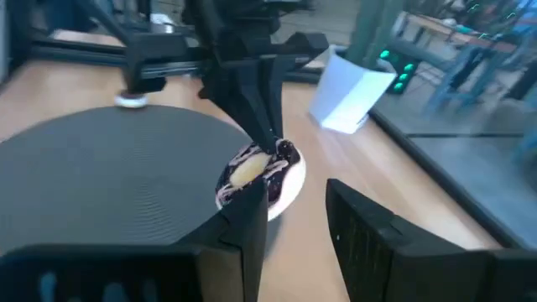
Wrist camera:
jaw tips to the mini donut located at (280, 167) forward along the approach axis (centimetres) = 9.8
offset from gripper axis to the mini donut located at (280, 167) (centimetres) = left 0.1, down 3.0
